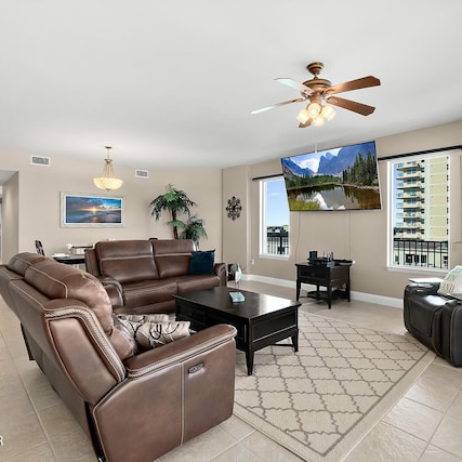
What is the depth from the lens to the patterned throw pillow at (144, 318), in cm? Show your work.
Opposite edges: (116, 318), (172, 318)
Actual size parallel to the image plane ≈ 34.2 cm
Apparent size = 172 − 116 = 56 px
Focal length ≈ 320 px
Depth = focal length × actual size ÷ apparent size = 320 × 34.2 ÷ 56 = 195.4 cm
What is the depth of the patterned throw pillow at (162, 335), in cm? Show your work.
Opposite edges: (135, 340), (189, 323)
Actual size parallel to the image plane ≈ 32.4 cm
Apparent size = √((189 − 135)² + (340 − 323)²) = 57 px
Depth = focal length × actual size ÷ apparent size = 320 × 32.4 ÷ 57 = 181.9 cm
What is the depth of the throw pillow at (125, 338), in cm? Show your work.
Opposite edges: (113, 317), (135, 354)
Actual size parallel to the image plane ≈ 22.8 cm
Apparent size = √((135 − 113)² + (354 − 317)²) = 43 px
Depth = focal length × actual size ÷ apparent size = 320 × 22.8 ÷ 43 = 169.7 cm
